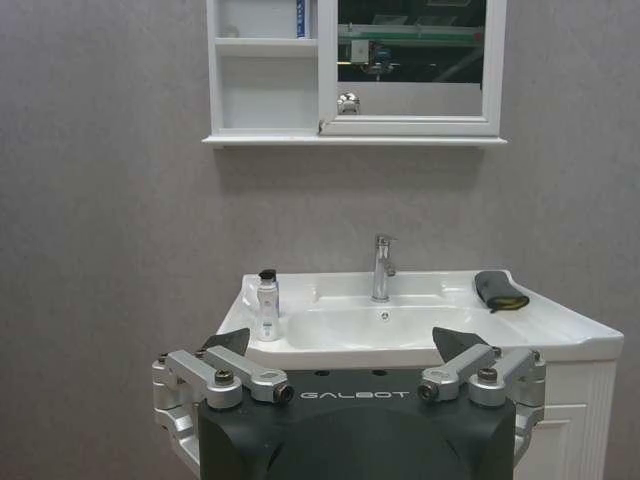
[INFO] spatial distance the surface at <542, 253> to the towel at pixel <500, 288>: 23.0 centimetres
